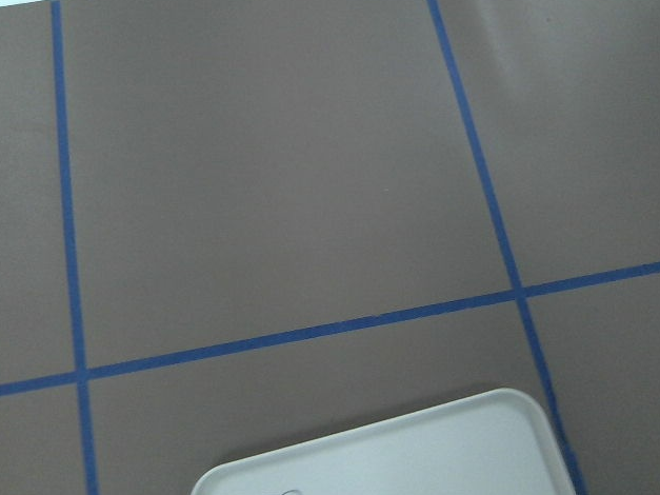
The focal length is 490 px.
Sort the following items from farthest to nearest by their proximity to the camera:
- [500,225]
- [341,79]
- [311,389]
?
1. [341,79]
2. [500,225]
3. [311,389]

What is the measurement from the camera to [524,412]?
0.425 meters

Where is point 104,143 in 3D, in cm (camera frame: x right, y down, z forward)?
(-22.1, -10.2, 48.1)

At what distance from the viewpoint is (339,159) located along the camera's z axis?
48.2 cm

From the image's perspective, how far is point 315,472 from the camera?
41.0 centimetres

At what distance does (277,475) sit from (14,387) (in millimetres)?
242

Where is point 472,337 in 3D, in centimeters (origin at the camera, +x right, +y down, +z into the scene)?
(12.8, 8.1, 44.1)

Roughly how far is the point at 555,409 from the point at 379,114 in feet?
1.048

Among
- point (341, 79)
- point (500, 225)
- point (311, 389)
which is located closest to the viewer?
point (311, 389)

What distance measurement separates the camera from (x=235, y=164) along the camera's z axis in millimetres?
479

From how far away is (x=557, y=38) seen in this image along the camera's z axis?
52.1cm

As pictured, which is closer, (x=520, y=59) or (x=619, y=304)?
(x=619, y=304)

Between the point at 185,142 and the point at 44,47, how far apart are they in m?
0.187

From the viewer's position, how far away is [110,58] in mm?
505

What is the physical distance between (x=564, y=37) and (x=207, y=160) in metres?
0.397

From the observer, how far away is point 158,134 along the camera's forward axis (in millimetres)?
485

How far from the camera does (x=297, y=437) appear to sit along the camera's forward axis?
418 mm

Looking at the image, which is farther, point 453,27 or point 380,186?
point 453,27

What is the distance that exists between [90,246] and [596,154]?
1.636 feet

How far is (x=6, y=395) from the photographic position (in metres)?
0.422

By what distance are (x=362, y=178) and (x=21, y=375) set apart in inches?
13.95

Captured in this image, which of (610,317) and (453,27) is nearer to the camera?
(610,317)

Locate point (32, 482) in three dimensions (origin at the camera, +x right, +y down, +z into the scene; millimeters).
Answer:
(-249, 197, 406)
